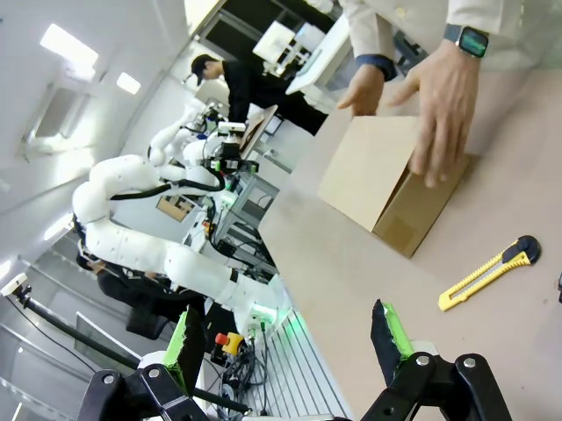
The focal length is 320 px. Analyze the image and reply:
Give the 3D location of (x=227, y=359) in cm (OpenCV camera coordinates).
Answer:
(-19.4, 51.2, 108.8)

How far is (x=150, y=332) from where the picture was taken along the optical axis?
9.533 ft

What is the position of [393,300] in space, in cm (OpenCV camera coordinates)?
(16.6, 11.9, 44.2)

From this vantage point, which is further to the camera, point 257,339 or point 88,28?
point 88,28

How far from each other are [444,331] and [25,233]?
157.41 inches

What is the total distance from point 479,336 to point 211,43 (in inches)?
246.16

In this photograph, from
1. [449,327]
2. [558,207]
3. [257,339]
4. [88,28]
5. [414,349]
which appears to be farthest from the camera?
[88,28]

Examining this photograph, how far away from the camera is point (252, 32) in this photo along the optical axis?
528.6cm

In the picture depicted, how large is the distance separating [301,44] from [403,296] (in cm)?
463.6

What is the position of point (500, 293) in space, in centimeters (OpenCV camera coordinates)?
(24.7, 8.3, 29.5)

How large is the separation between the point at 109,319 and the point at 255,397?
362.7 centimetres

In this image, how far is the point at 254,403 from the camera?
2.714 feet

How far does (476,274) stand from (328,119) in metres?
0.865

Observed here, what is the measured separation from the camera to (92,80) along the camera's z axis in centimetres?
269.7

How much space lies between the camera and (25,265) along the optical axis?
3083 mm

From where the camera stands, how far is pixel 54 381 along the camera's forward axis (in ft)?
7.968

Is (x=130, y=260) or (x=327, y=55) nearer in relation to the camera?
(x=130, y=260)

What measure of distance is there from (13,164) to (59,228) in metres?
2.307

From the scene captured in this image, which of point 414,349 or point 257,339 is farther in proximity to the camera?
point 257,339

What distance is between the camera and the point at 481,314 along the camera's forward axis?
30.5 centimetres

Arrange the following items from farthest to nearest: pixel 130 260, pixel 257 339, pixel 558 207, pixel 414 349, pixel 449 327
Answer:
pixel 257 339 > pixel 130 260 > pixel 449 327 > pixel 558 207 > pixel 414 349

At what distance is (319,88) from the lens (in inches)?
66.73

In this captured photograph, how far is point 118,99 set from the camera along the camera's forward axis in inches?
150.25
